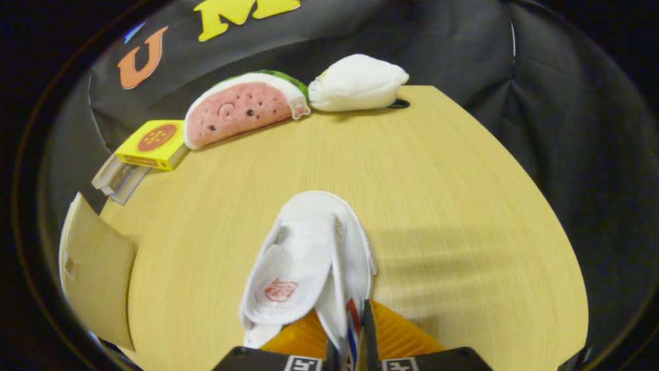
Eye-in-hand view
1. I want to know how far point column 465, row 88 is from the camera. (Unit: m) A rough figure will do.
0.57 meters
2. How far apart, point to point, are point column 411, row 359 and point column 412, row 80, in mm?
756 millimeters
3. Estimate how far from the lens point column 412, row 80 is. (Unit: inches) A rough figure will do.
23 inches
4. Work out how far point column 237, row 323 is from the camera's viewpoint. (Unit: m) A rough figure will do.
0.14 meters
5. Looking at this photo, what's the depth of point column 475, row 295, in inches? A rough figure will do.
5 inches
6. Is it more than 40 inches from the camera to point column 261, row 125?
No
